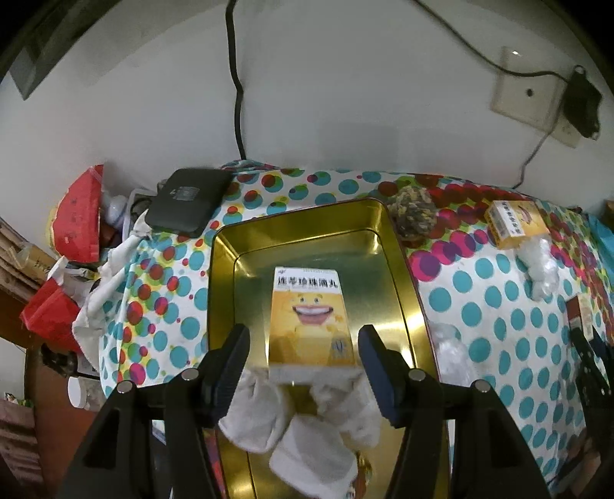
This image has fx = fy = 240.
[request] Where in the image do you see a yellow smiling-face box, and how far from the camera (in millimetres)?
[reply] (311,319), 151 millimeters
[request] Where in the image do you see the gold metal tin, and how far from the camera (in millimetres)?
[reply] (399,292), 194 millimeters
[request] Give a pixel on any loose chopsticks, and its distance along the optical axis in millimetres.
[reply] I don't see the loose chopsticks anywhere in the frame.
